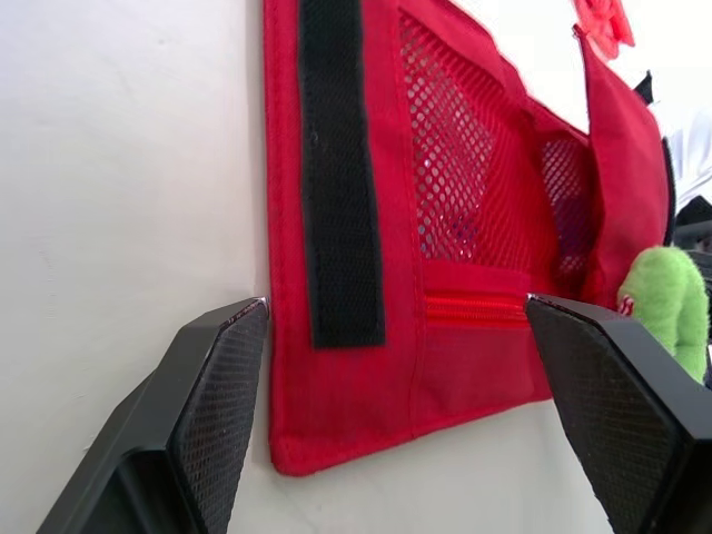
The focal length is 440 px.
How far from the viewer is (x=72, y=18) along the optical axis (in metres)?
0.088

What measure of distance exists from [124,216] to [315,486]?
76mm

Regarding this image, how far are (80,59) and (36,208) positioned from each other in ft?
0.107

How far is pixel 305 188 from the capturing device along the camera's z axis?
113 millimetres

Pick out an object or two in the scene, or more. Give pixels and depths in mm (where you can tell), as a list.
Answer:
- mesh pocket (456, 167)
- red zipper (472, 310)
- black velcro strip (339, 200): 118 mm

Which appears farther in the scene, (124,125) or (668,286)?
(668,286)

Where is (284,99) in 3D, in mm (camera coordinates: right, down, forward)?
(-19, -44, 115)

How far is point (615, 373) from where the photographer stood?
68 millimetres

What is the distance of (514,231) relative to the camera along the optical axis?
0.589 feet

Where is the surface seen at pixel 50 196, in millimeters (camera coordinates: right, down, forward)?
(-58, -13, 81)

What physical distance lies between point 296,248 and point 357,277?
0.018 m

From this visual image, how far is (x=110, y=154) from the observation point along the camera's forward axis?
8.9 centimetres

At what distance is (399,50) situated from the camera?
144 millimetres

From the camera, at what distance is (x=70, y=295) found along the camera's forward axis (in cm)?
8.1

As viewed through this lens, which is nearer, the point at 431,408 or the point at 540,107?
the point at 431,408

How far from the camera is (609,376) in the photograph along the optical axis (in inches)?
2.73

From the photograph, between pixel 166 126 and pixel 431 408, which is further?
pixel 431 408

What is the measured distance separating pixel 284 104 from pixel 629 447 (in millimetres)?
105
